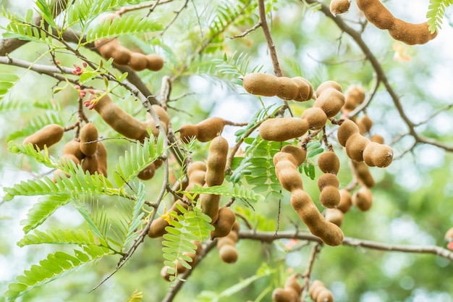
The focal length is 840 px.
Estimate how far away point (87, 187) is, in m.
0.851
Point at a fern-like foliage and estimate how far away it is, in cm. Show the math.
Position in the image: (55, 269)
Endpoints: (4, 294), (104, 248)
Span in pixels = sqrt((104 - 4)**2 + (294 - 248)**2) = 110 px
Physical span ~ 11.4 cm
Distance from the camera = focal length * physical span / span in pixels = 840 * 11.4 / 110 = 87.1 cm
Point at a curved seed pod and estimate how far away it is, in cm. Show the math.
Position in the image: (120, 119)
Endpoints: (92, 98), (146, 136)
Span in pixels = sqrt((146 - 92)**2 + (136 - 98)**2) = 66 px
Physical span ~ 7.8 cm
Distance from the camera = focal length * physical span / span in pixels = 840 * 7.8 / 66 = 99.3 cm
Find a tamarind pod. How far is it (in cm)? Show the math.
Position in the image: (315, 219)
Endpoints: (291, 192), (339, 244)
Span in pixels = sqrt((339 - 291)**2 + (244 - 192)**2) = 71 px
Physical span ~ 6.9 cm
Distance from the camera = focal length * physical span / span in pixels = 840 * 6.9 / 71 = 81.6 cm
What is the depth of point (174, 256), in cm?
89.5
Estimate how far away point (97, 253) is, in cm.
86.5
